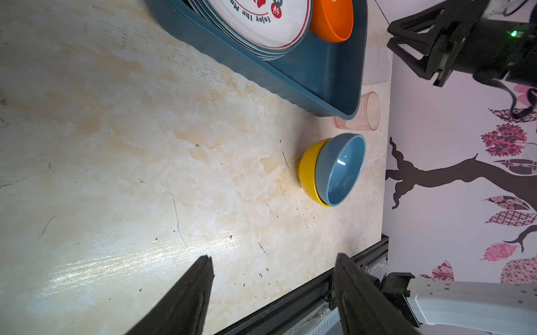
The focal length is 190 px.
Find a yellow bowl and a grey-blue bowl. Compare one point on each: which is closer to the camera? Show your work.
Yellow bowl: at (308, 161), depth ≈ 30.1 cm
Grey-blue bowl: at (331, 165), depth ≈ 26.5 cm
Comparison: 26.5 < 30.1
Closer: grey-blue bowl
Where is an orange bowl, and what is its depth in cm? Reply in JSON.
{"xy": [329, 24], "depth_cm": 29.5}
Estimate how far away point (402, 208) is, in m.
0.69
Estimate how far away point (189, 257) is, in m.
0.22
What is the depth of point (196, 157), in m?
0.23
